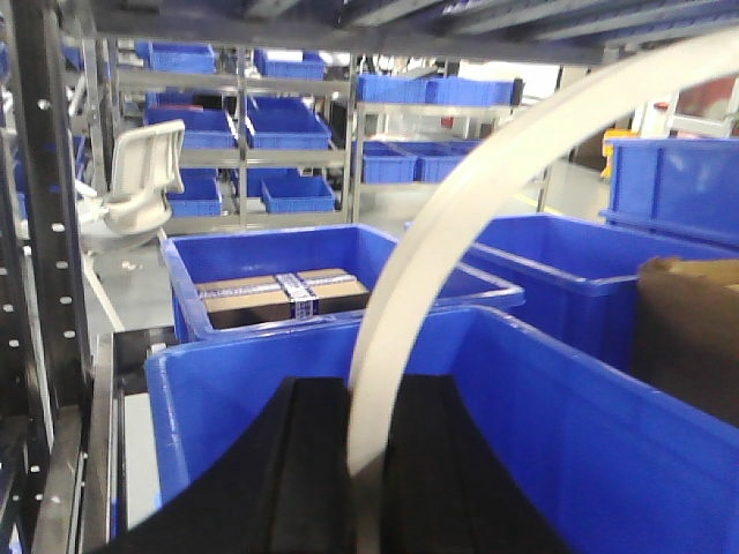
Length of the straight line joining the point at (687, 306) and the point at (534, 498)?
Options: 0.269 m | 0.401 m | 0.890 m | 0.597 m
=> 0.269 m
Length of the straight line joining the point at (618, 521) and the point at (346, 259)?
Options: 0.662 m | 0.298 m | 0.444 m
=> 0.662 m
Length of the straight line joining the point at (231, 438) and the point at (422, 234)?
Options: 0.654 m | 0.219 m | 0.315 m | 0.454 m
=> 0.454 m
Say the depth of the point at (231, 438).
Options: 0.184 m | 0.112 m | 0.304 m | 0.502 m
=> 0.502 m
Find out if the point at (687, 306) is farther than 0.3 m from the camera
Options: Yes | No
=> Yes
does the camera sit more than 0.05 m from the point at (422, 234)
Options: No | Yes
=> Yes
